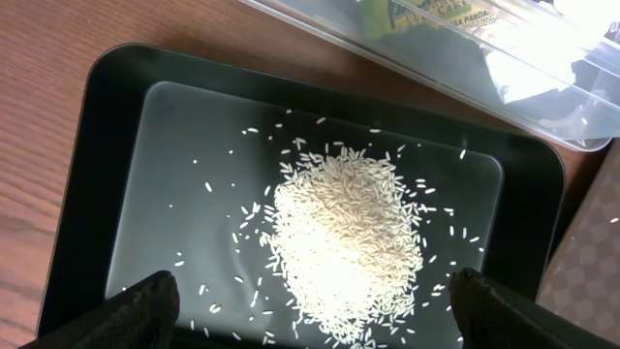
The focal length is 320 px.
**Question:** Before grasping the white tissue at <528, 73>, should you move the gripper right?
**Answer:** Yes

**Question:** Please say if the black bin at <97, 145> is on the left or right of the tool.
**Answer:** left

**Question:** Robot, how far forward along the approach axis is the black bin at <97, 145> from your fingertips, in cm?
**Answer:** 9.6

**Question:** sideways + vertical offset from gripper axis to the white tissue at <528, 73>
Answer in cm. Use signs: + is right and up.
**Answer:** (13.1, 4.5)

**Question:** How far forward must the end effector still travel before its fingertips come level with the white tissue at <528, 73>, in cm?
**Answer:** 12.5

